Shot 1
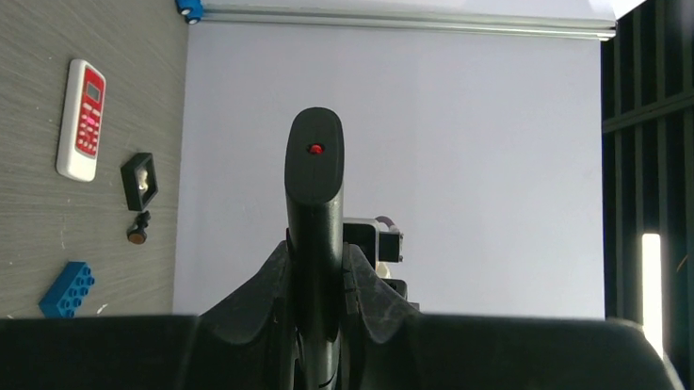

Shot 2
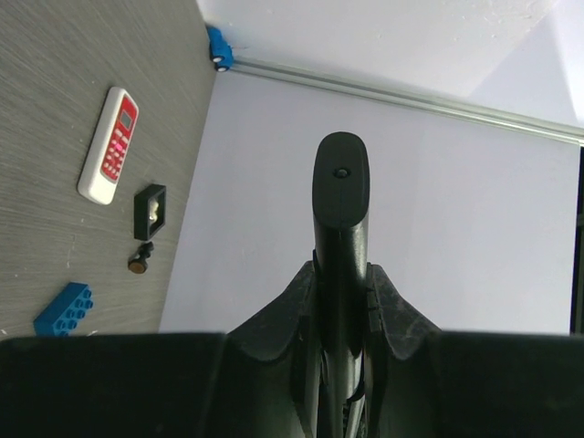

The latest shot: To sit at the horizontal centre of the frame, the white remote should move right.
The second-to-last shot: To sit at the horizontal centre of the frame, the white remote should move right.
